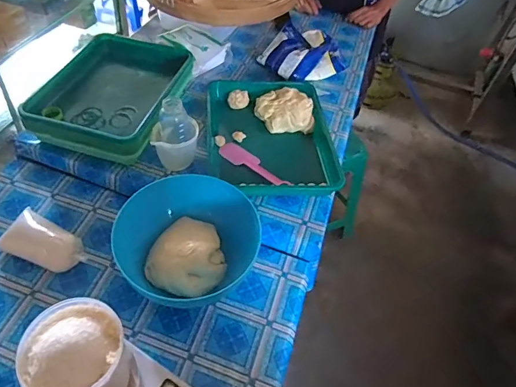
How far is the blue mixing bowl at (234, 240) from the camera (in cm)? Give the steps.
Edges: (110, 241), (261, 241)
Real span ≈ 26.4 cm
Span in the image = 261 - 110 = 151 px
Focal length ≈ 410 px
Depth = focal length * real span / span in the image = 410 * 26.4 / 151 = 71.7 cm
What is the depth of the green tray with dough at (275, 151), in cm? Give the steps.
Edges: (207, 146), (334, 146)
Real span ≈ 28.3 cm
Span in the image = 334 - 207 = 127 px
Depth = focal length * real span / span in the image = 410 * 28.3 / 127 = 91.4 cm
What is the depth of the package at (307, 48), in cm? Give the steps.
Edges: (257, 61), (344, 61)
Real span ≈ 23.9 cm
Span in the image = 344 - 257 = 87 px
Depth = focal length * real span / span in the image = 410 * 23.9 / 87 = 112.6 cm
